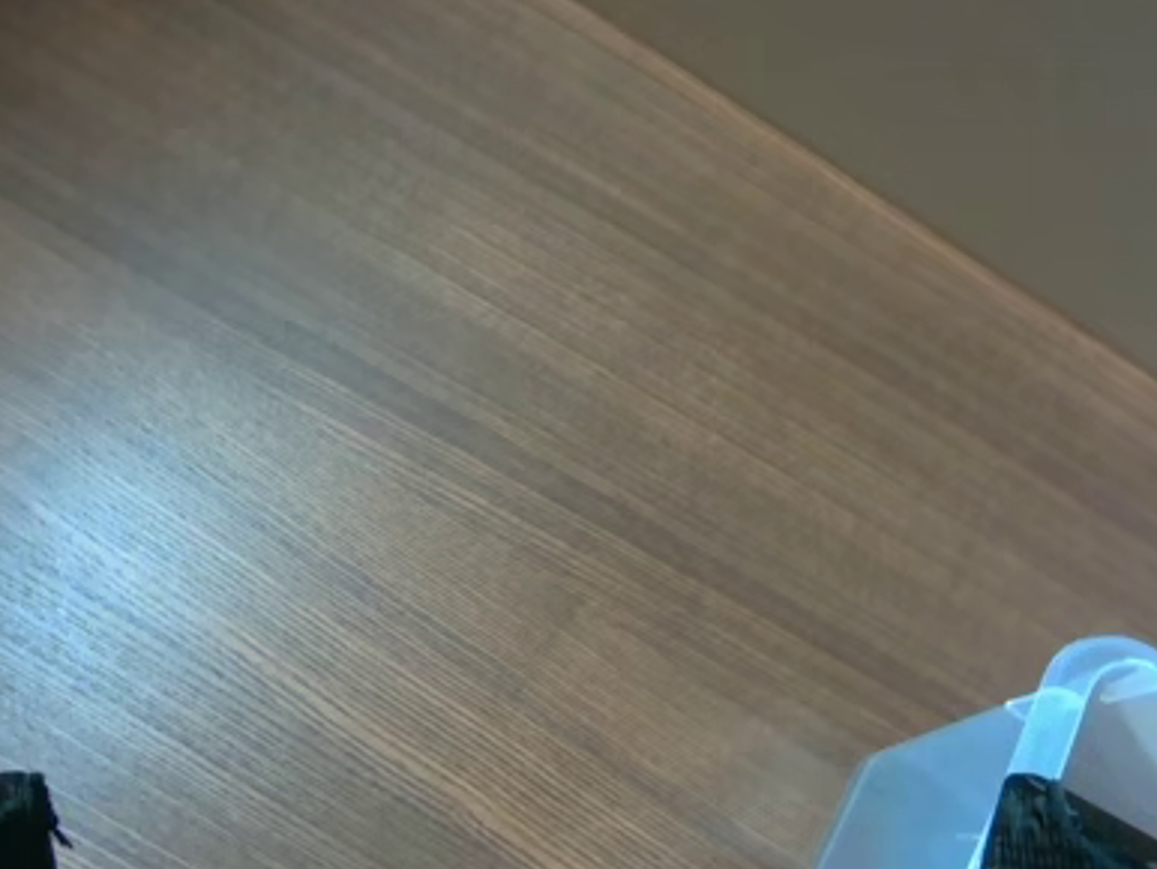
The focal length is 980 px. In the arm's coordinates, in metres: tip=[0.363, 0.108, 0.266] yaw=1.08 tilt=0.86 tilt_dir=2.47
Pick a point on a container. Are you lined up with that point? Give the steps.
Container: pixel (1119, 729)
Spot straight below the gripper: (366, 855)
Error right in the picture: about 0.229 m
Error up in the picture: about 0.038 m
Picture right, in the arm's axes = (cos(yaw), sin(yaw)) = (cos(1.08), sin(1.08)) = (0.471, 0.882)
Picture up, in the arm's axes = (-sin(yaw), cos(yaw)) = (-0.882, 0.471)
Move = error right * picture right + error up * picture up = 0.229 * (0.471, 0.882) + 0.038 * (-0.882, 0.471) = (0.074, 0.220) m
New position = tip + move = (0.363, 0.108) + (0.074, 0.220) = (0.437, 0.328) m
Length of the move = sqrt(0.074^2 + 0.220^2) = 0.232 m
Lined up (within 0.02 m)? 0.232 >= 0.02, so no
